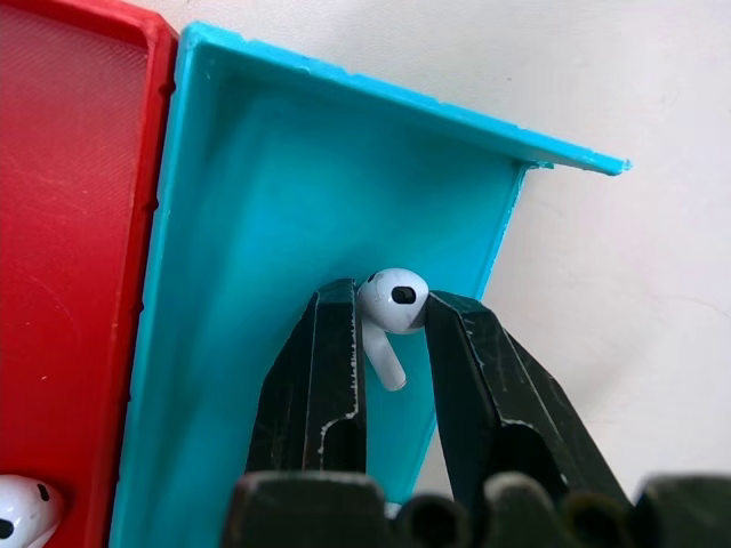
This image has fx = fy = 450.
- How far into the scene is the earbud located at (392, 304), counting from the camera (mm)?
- 96mm
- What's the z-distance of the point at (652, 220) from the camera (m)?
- 0.131m
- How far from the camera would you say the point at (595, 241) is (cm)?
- 12.8cm
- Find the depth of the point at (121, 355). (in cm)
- 8.5cm
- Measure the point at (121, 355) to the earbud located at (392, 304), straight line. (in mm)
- 54mm
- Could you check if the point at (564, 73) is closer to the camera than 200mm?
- Yes
